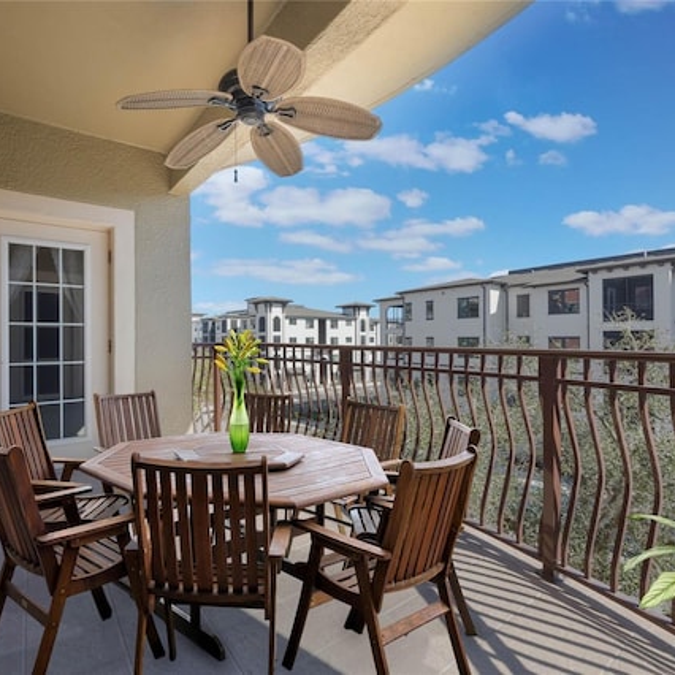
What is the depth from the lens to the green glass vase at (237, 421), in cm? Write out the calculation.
Edge pixels: (238, 379), (238, 454)
Physical size across the line of sight ≈ 32.5 cm
Size in pixels = 454 - 379 = 75 px
Focal length ≈ 480 px
Depth = focal length · physical size / size in pixels = 480 · 32.5 / 75 = 208.0 cm
